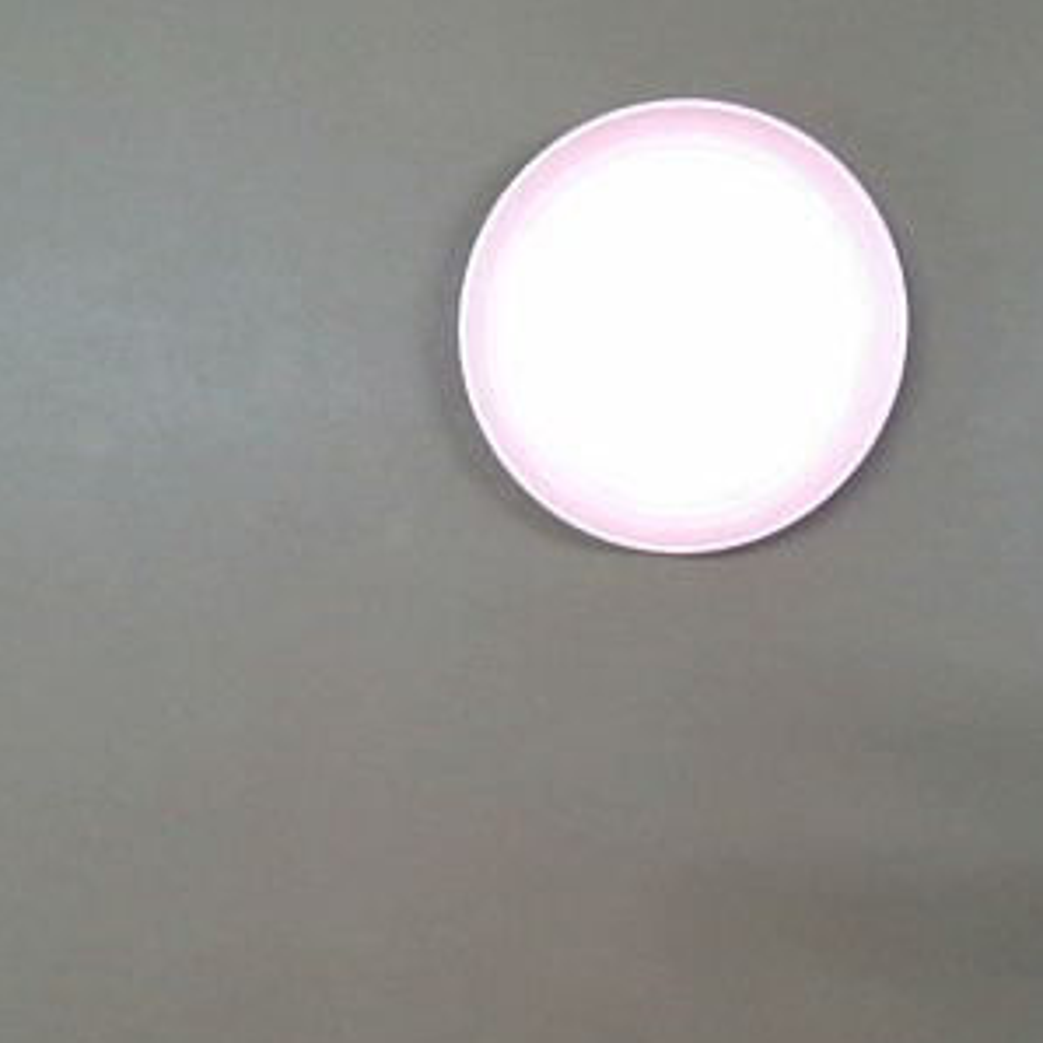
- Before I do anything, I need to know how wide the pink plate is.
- 198mm.
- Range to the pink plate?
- 616mm.
